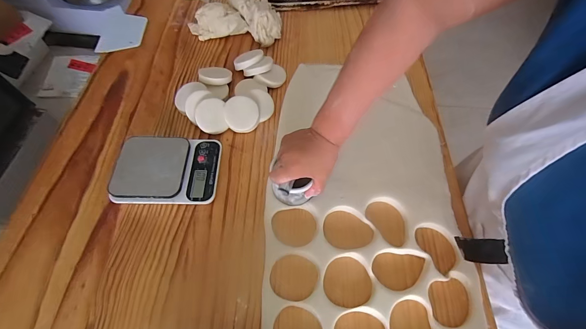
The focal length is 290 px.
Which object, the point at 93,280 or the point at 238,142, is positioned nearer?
the point at 93,280

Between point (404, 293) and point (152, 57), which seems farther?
point (152, 57)

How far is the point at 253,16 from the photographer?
63.4 cm

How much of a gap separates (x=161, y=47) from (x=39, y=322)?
0.565 meters

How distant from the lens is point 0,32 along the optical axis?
111.1 cm

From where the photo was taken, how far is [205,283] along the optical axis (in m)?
0.440

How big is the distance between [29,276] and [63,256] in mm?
49

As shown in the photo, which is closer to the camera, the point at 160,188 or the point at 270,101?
the point at 160,188

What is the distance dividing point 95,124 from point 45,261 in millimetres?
257

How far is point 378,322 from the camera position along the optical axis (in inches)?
16.11

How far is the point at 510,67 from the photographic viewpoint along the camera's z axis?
0.766m

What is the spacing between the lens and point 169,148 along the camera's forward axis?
1.682 ft

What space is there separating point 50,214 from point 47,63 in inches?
45.33

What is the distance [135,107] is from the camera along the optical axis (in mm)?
595

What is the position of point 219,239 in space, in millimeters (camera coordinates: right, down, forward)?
(-121, 124, 468)

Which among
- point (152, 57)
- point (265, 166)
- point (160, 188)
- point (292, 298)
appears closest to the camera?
point (292, 298)

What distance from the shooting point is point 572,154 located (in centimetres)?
18.2

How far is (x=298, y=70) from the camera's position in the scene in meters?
0.626

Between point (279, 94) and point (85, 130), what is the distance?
1.288 ft

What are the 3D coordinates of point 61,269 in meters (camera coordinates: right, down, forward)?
(-0.354, 0.161, 0.436)

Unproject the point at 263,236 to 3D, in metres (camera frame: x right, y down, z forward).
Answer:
(-0.049, 0.119, 0.472)

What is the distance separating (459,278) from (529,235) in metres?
0.256

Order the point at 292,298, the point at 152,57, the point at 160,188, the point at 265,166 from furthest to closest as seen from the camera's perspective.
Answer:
the point at 152,57 > the point at 265,166 > the point at 160,188 > the point at 292,298
